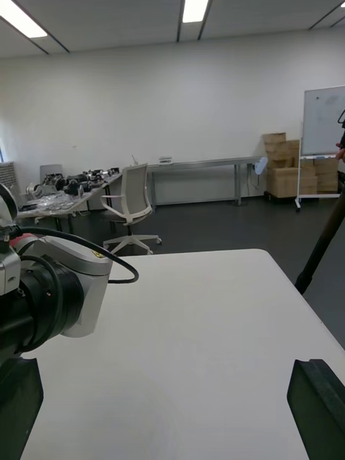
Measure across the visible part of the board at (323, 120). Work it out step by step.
Physical size ≈ 91.9 cm
Edges: (321, 153), (325, 88)
Size in the image = √((325 − 321)² + (153 − 88)²) = 65 px
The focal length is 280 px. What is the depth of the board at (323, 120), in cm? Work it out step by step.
Depth = focal length × physical size ÷ size in the image = 280 × 91.9 ÷ 65 = 395.9 cm
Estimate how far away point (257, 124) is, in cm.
492.3
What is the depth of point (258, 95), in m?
4.80
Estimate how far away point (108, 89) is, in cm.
486.8
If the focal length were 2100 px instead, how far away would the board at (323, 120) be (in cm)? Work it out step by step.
Depth = focal length × physical size ÷ size in the image = 2100 × 91.9 ÷ 65 = 2969.1 cm
